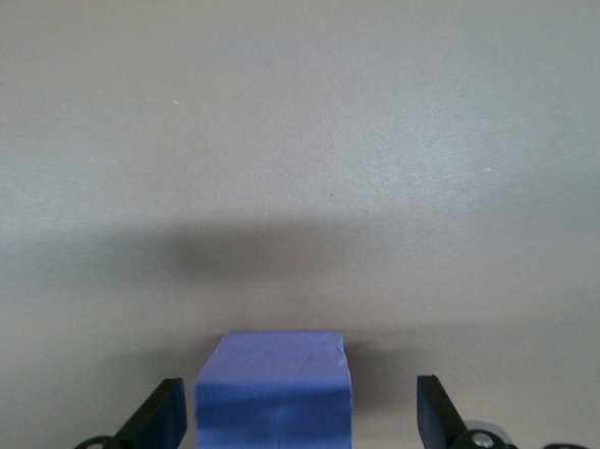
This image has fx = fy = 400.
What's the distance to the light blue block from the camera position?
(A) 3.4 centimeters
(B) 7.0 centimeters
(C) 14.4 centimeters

(C)

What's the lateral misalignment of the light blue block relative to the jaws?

1.0 centimeters to the left

